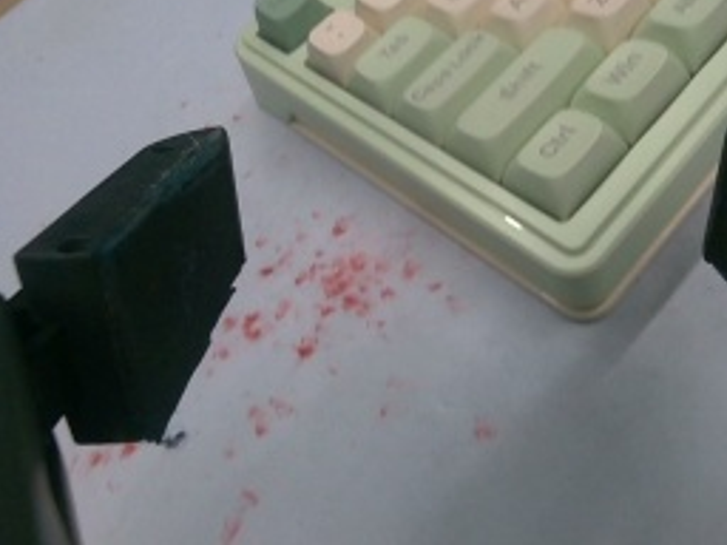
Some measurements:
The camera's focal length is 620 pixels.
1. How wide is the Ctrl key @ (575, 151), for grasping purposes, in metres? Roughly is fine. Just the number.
0.02
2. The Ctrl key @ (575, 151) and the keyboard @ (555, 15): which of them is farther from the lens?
keyboard
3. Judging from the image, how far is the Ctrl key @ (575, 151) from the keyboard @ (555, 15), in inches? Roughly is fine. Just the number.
2
